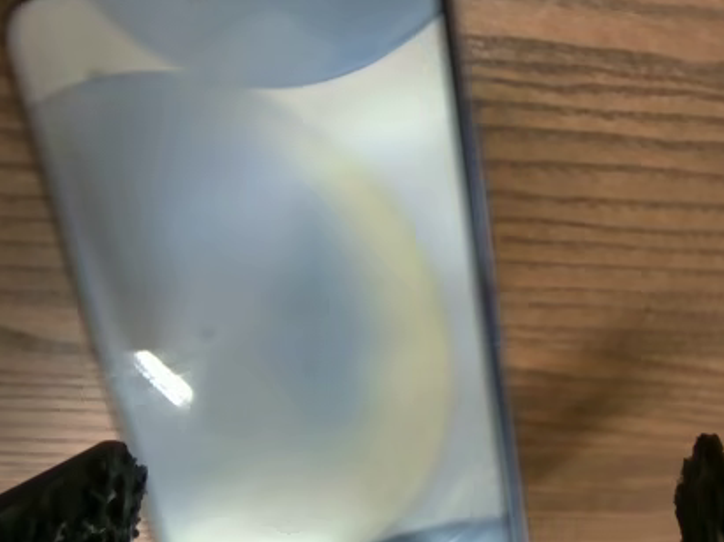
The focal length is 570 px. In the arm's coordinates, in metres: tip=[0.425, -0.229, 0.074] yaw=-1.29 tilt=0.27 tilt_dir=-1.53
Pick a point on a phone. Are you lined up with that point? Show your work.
Phone: pixel (242, 78)
Going straight down, the gripper lands at: (343, 258)
Offset right in the image ≈ -0.021 m
Offset up in the image ≈ 0.050 m
Image right, in the arm's axes = (cos(yaw), sin(yaw)) = (cos(-1.29), sin(-1.29)) = (0.277, -0.961)
Image up, in the arm's axes = (-sin(yaw), cos(yaw)) = (0.961, 0.277)
Move = offset right × image right + offset up × image up = -0.021 × (0.277, -0.961) + 0.050 × (0.961, 0.277) = (0.042, 0.034) m
Goal = tip + move = (0.425, -0.229) + (0.042, 0.034) = (0.467, -0.195) m
Length of the move = √(0.042² + 0.034²) = 0.054 m
Lined up (within 0.02 m)? 0.054 ≥ 0.02, so no
